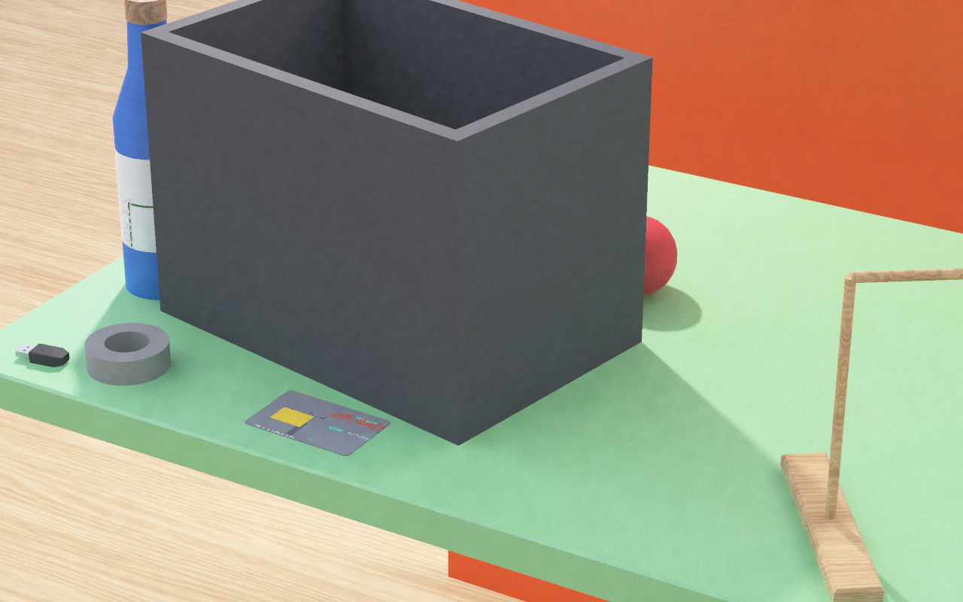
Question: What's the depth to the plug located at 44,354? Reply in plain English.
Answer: 1.58 m, roughly.

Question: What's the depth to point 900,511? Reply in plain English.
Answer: 1.41 m, roughly.

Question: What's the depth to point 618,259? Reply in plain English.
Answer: 1.56 m, roughly.

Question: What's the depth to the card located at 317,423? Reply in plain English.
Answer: 1.51 m, roughly.

